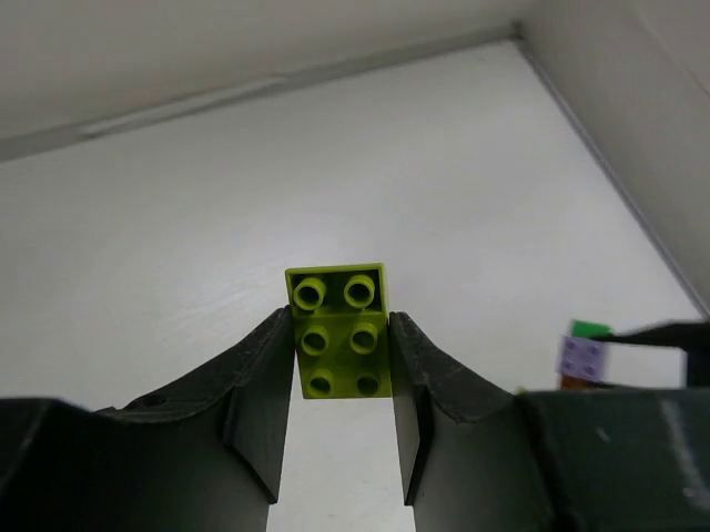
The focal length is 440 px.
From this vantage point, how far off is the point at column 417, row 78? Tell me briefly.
About 63.4 cm from the camera.
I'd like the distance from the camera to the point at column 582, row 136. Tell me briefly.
It's 77.0 cm away.
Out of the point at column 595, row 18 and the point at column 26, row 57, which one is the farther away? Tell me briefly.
The point at column 595, row 18, by depth.
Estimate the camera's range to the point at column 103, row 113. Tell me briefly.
Roughly 43.8 cm from the viewpoint.
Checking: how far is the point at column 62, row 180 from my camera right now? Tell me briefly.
Maybe 39.2 cm.
